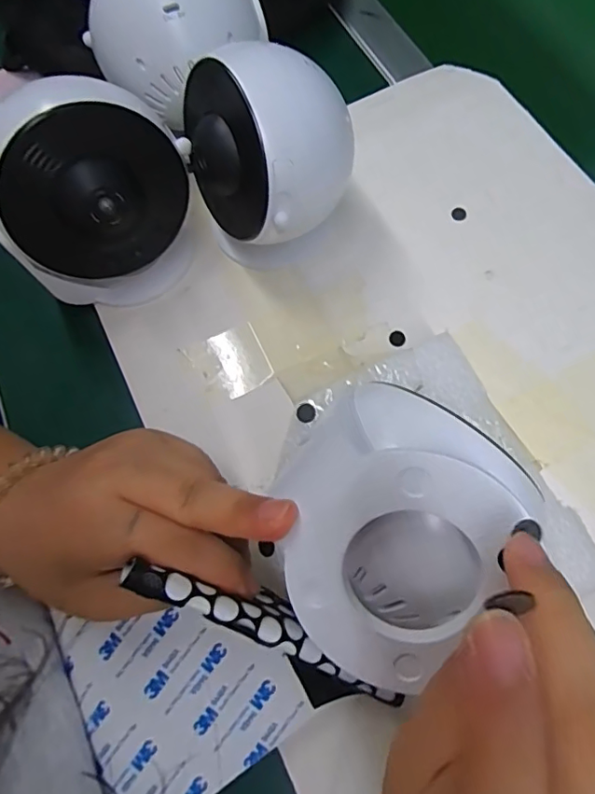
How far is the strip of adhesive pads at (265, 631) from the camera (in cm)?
19.8
